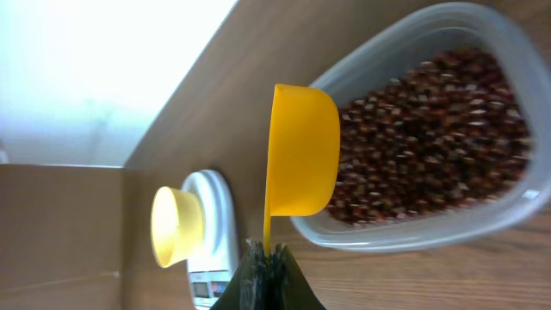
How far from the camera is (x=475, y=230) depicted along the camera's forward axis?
12.6 cm

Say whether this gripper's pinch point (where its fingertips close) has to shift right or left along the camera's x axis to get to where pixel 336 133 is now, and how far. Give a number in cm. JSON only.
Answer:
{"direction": "right", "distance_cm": 2.7}

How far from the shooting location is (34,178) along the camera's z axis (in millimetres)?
991

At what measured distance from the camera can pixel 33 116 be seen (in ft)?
2.358

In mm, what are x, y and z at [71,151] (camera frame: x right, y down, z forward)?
(-697, -9, 956)

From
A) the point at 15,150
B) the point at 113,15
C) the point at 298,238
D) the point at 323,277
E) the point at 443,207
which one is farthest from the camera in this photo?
the point at 15,150

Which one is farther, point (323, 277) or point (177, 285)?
point (177, 285)

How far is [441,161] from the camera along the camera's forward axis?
0.170m

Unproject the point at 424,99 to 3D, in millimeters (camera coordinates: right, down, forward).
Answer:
(96, -35, 178)

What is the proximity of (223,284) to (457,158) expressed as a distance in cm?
34.5

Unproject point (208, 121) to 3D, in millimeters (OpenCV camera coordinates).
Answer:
(-121, -61, 526)

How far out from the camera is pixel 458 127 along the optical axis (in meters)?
0.164

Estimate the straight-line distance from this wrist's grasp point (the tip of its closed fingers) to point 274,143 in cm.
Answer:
4.3

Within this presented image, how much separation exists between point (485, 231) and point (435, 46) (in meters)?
0.103

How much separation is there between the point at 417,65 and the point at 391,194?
85 mm

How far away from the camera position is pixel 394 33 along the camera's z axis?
0.520 ft

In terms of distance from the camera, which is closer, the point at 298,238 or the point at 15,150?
the point at 298,238

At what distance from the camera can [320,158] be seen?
11.6cm

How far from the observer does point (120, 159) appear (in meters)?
1.082

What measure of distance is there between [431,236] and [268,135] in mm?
257

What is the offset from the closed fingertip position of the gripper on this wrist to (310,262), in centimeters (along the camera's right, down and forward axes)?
(4.0, 7.9, 20.1)

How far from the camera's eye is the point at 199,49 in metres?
0.571

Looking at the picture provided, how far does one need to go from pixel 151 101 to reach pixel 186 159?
23.7 centimetres

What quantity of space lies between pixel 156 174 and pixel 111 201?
47.8 centimetres

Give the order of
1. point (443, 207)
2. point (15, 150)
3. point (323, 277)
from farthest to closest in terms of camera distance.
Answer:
point (15, 150), point (323, 277), point (443, 207)

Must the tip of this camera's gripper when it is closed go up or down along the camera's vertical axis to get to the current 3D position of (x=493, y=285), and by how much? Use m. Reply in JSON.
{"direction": "down", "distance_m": 0.047}

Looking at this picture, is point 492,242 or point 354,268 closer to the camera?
point 492,242
